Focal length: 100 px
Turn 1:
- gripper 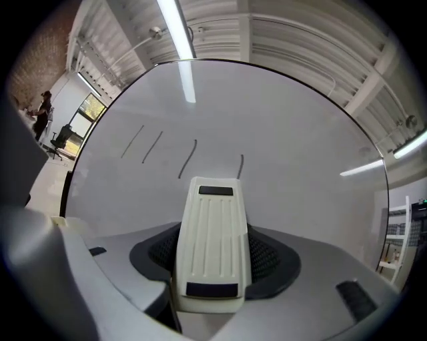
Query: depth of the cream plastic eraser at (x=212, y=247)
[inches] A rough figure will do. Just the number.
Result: 3
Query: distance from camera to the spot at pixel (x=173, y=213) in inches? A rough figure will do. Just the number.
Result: 4
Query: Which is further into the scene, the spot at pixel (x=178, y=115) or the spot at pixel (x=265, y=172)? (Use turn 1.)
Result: spot at pixel (x=178, y=115)
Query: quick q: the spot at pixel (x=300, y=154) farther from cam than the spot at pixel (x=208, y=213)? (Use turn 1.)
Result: Yes.
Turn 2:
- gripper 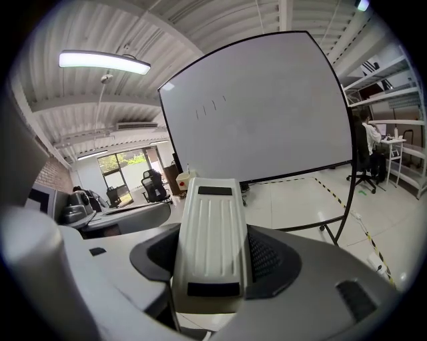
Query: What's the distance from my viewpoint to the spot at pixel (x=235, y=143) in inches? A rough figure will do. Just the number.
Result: 22
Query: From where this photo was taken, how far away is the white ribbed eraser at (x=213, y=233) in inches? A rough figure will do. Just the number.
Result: 3
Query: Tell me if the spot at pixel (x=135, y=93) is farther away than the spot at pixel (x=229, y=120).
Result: Yes.
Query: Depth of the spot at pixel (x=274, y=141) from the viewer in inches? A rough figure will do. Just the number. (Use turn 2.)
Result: 18
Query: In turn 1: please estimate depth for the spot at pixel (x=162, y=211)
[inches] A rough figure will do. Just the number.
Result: 5
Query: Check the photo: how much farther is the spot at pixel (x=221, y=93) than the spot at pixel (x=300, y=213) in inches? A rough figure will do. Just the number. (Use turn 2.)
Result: 4
